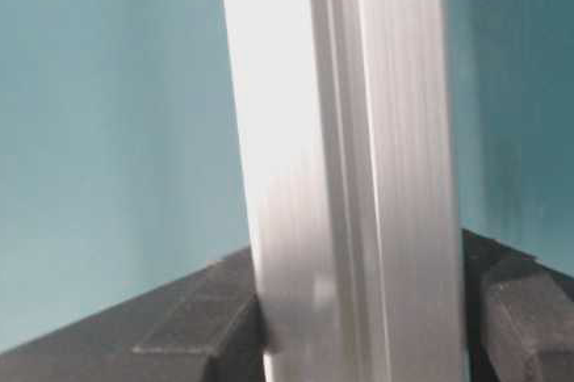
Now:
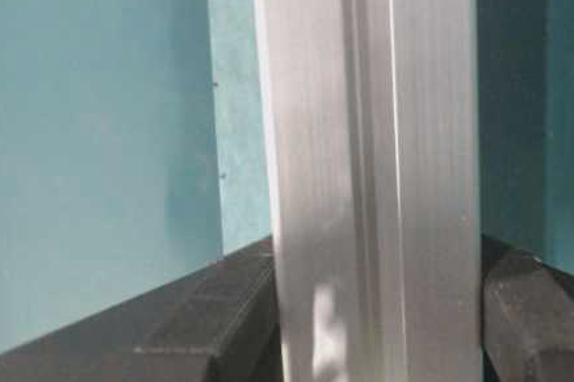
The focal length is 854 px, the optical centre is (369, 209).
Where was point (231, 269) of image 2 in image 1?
on the gripper
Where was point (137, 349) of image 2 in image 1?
on the gripper
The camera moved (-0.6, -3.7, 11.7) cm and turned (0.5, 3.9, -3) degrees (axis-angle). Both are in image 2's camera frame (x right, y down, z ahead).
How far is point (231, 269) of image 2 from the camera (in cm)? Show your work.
Match in image 1: it moves with the camera, so can't triangulate
Depth by eye ≈ 11.6 cm
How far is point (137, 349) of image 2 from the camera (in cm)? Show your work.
Match in image 1: it moves with the camera, so can't triangulate
Depth by eye ≈ 8.8 cm
